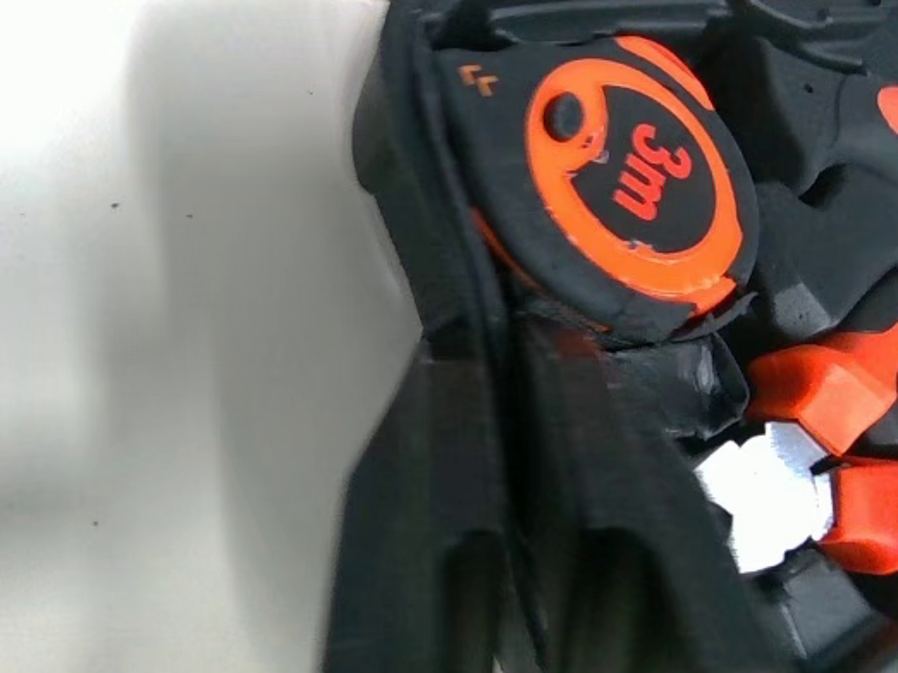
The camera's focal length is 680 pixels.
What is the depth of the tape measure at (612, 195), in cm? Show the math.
Actual span ≈ 5.0 cm
Edge pixels: (559, 47), (664, 338)
Span in the image = √((664 - 559)² + (338 - 47)²) = 309 px
Depth = focal length × actual span / span in the image = 680 × 5.0 / 309 = 11.0 cm
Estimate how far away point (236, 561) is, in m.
0.102
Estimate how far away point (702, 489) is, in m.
0.065
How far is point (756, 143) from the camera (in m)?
0.135
